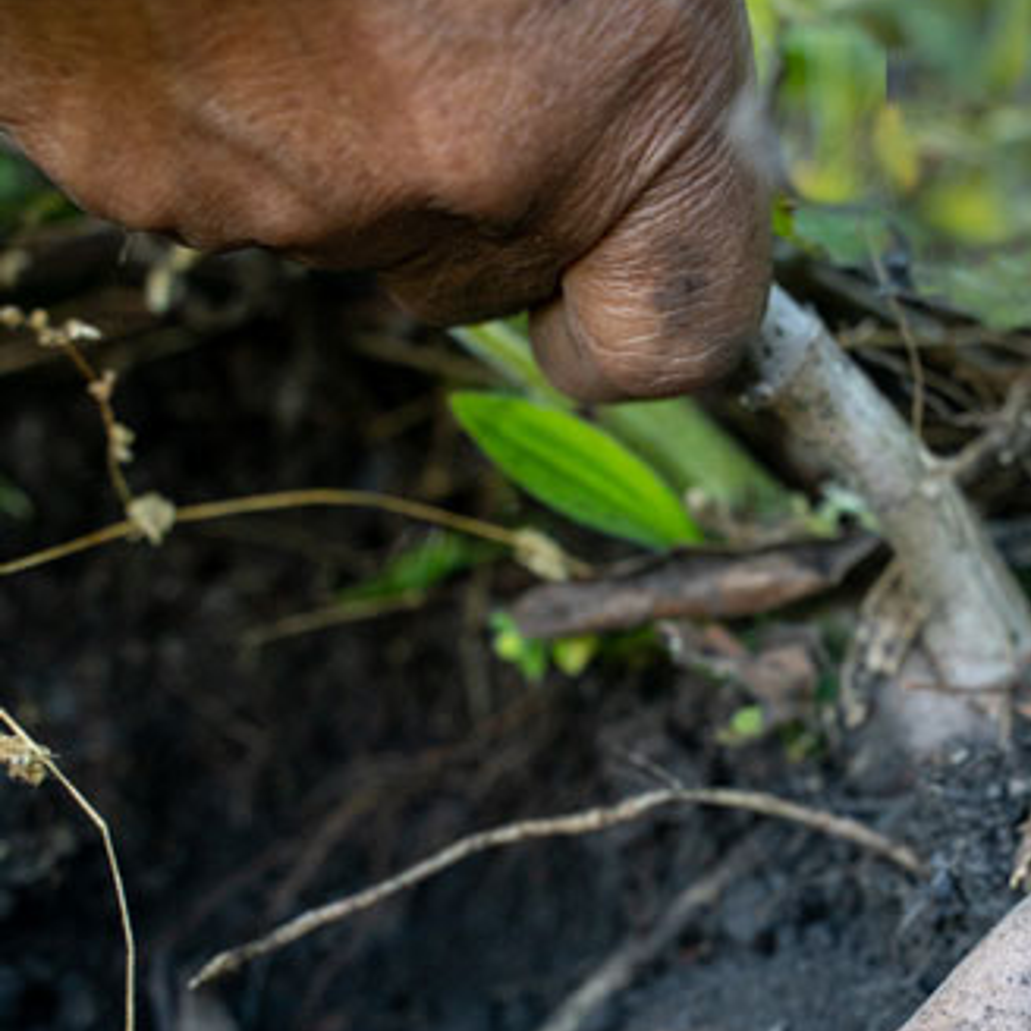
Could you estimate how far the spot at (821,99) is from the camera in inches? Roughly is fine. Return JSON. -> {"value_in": 21}
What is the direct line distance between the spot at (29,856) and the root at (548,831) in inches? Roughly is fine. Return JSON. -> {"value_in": 6}
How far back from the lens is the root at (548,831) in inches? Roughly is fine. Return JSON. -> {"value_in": 18}
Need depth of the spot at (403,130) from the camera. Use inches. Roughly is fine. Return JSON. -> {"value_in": 13}
